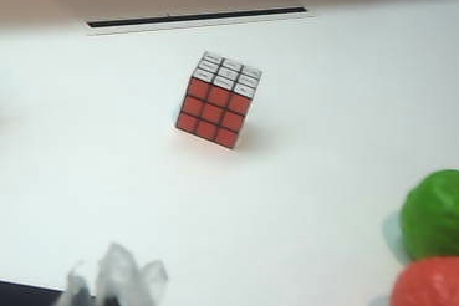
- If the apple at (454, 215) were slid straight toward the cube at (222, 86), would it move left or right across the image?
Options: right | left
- left
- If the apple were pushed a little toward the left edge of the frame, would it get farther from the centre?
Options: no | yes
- no
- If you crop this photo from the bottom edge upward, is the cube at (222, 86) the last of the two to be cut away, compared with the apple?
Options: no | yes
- yes
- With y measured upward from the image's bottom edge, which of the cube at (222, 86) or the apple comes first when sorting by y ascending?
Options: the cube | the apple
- the apple
